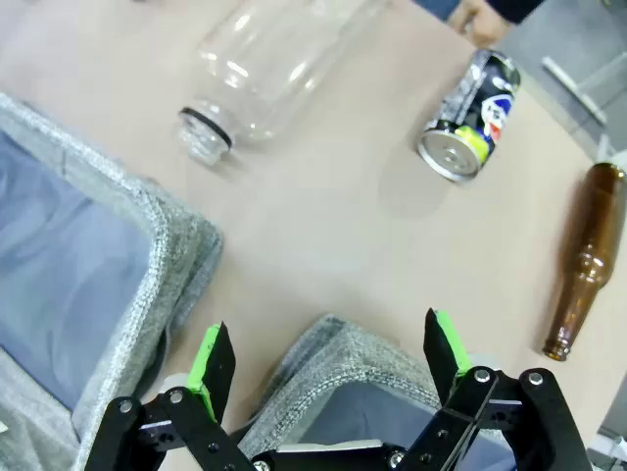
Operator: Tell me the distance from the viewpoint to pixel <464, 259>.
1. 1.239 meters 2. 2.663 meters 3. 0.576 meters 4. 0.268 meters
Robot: 4
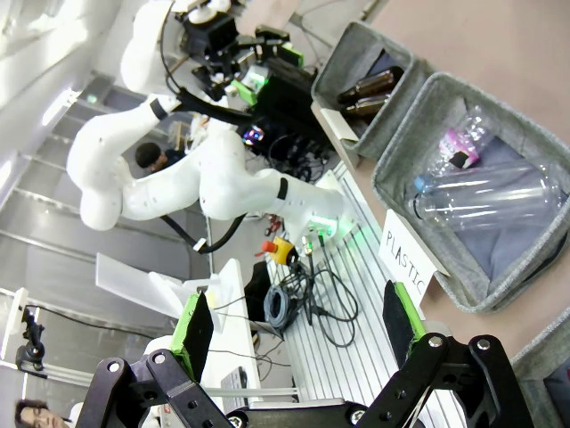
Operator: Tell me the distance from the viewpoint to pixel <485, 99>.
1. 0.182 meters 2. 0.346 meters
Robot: 2
